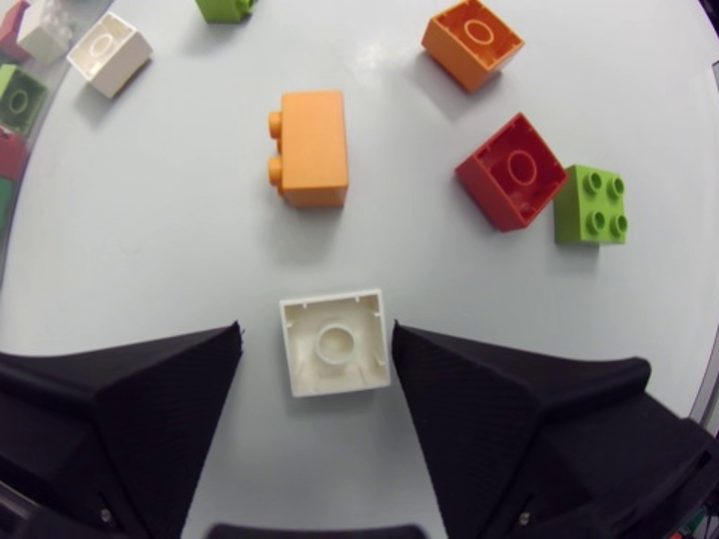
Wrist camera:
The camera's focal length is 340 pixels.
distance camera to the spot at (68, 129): 113 mm
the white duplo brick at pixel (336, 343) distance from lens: 108 mm
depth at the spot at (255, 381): 123 mm
